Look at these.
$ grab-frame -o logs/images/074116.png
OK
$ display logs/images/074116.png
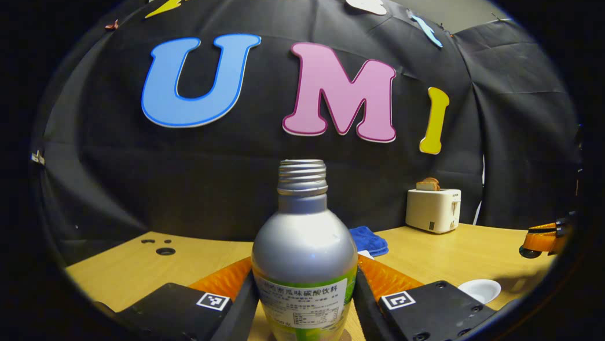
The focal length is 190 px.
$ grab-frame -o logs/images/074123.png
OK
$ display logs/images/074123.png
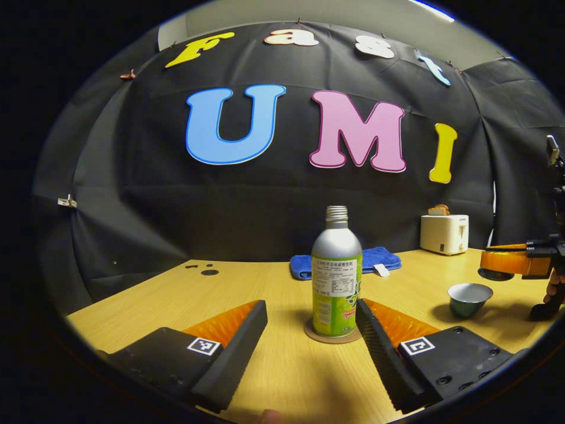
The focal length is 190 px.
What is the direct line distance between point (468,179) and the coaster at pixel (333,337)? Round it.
The distance is about 97 cm.
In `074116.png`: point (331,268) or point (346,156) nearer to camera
The nearer one is point (331,268).
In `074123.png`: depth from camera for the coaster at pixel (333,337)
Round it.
19 cm.
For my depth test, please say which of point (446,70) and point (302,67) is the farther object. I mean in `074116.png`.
Point (446,70), it's more distant.
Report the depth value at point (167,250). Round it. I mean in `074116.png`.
The camera is 34 cm from point (167,250).
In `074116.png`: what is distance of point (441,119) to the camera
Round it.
Estimated at 59 cm.
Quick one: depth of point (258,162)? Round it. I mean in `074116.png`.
Somewhere near 44 cm.
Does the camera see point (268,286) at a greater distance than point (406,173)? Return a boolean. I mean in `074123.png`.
False
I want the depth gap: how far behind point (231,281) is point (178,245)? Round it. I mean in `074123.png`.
14 cm, approximately.
